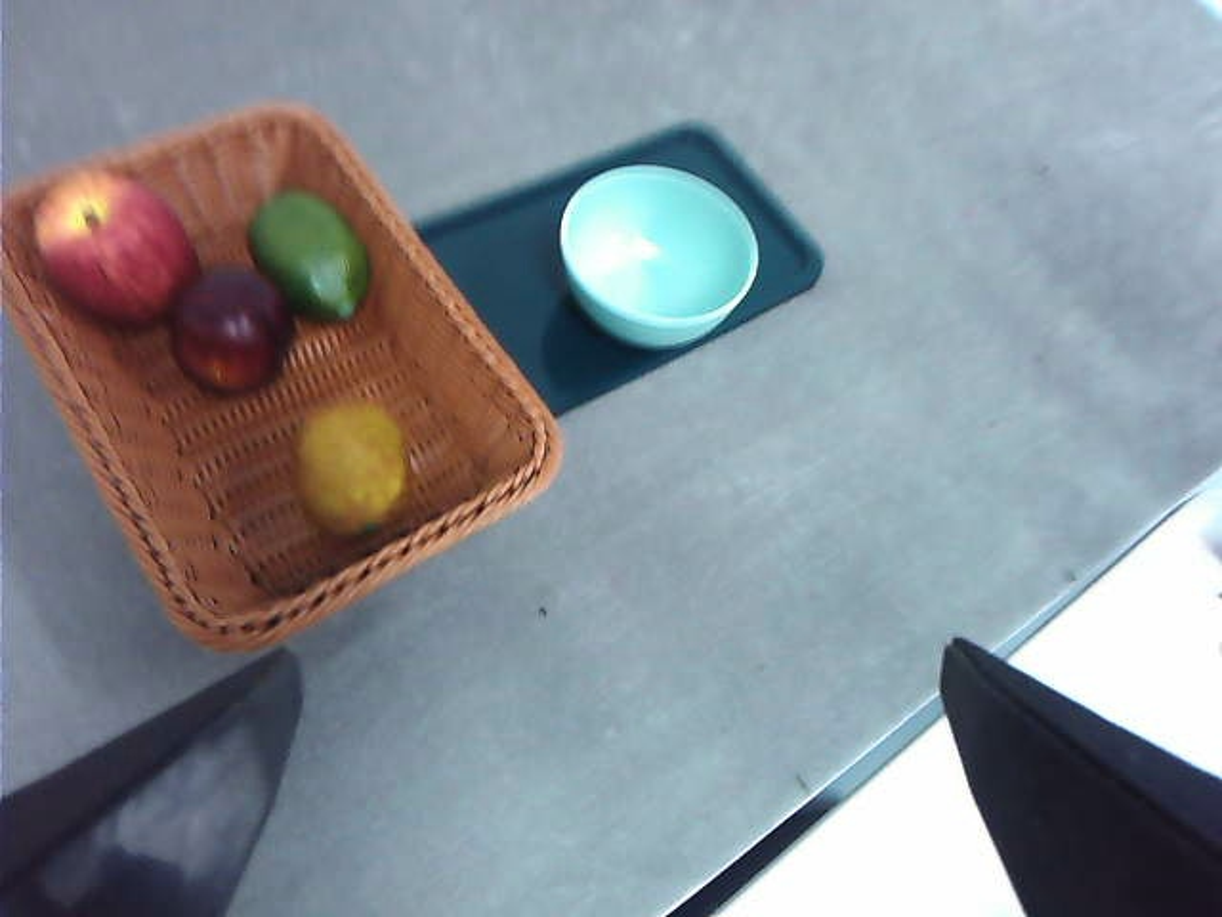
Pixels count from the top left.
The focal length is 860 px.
Input: Depth estimate for the red apple, please.
Output: ~431 mm
Input: What does the green fruit near (310, 255) measure across?
Output: ~51 mm
Input: Looking at the picture, what's the actual width of the golden oval fruit?
Output: ~52 mm
Input: Which of the golden oval fruit and the mint-teal bowl is the camera farther from?
Output: the mint-teal bowl
